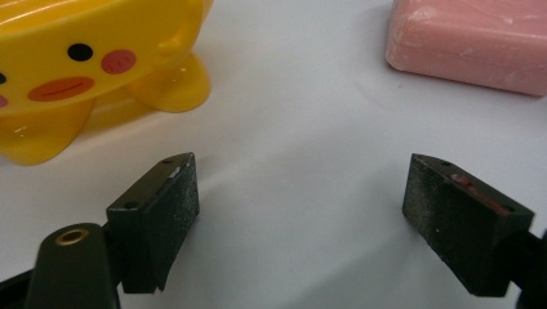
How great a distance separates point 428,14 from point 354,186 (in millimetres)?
76

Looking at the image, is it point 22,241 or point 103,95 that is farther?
point 103,95

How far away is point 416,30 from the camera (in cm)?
11.3

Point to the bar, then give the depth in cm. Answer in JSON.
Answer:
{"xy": [471, 39], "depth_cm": 11.0}

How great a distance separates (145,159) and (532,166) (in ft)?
0.505

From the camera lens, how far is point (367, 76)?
13.4cm

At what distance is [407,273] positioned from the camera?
0.091 metres

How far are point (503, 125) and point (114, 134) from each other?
0.547 feet

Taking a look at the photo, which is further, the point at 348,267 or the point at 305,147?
the point at 305,147

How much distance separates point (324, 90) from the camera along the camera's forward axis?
0.425ft

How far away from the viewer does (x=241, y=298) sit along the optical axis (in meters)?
0.088

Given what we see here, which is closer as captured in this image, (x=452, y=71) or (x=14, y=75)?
(x=14, y=75)

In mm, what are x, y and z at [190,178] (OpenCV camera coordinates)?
(-25, 7, 86)

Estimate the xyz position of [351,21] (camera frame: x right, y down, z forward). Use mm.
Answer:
(43, -74, 154)

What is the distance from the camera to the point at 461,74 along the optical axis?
12.2cm

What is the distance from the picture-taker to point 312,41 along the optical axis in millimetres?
146

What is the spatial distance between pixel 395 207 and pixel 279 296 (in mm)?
52

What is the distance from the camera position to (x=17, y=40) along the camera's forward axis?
6.7 centimetres
